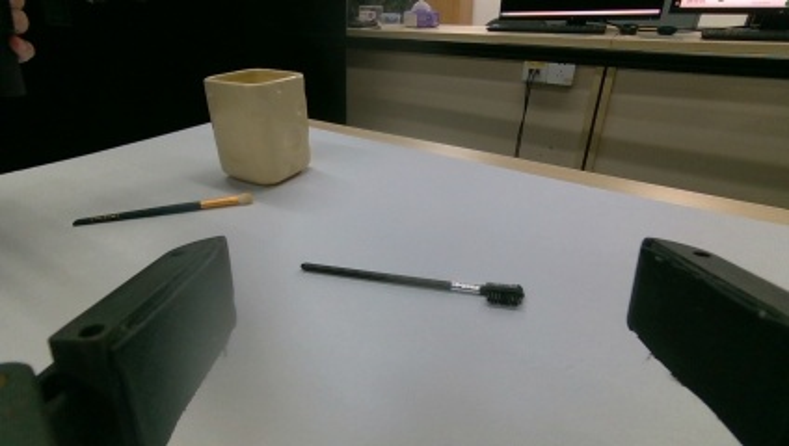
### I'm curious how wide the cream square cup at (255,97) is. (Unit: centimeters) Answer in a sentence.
The cream square cup at (255,97) is roughly 10.0 cm across.

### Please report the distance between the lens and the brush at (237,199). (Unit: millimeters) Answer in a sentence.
Relative to the camera, the brush at (237,199) sits at a depth of 404 mm.

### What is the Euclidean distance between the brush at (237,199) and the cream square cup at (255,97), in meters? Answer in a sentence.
The actual distance between the brush at (237,199) and the cream square cup at (255,97) is close to 0.102 m.

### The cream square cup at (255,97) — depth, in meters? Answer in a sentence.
The z-distance from the camera to the cream square cup at (255,97) is 0.392 m.

